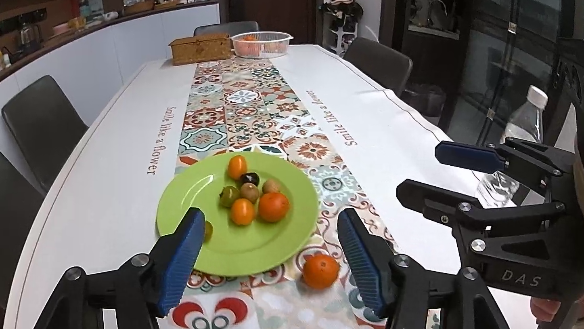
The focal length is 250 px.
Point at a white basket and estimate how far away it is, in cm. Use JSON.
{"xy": [259, 44], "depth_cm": 92.7}
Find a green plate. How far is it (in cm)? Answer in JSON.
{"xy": [237, 250], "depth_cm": 27.9}
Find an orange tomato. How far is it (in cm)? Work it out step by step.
Pixel: (273, 204)
Opposite edges: (258, 207), (289, 207)
Size in the image = 289 - 258 = 31 px
Real size ≈ 3.8 cm
Depth = focal length × real size / size in the image = 250 × 3.8 / 31 = 30.6 cm
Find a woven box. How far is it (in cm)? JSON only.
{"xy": [208, 47], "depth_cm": 95.3}
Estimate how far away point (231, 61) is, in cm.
96.1
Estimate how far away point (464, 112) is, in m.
1.167
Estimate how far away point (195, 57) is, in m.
0.964
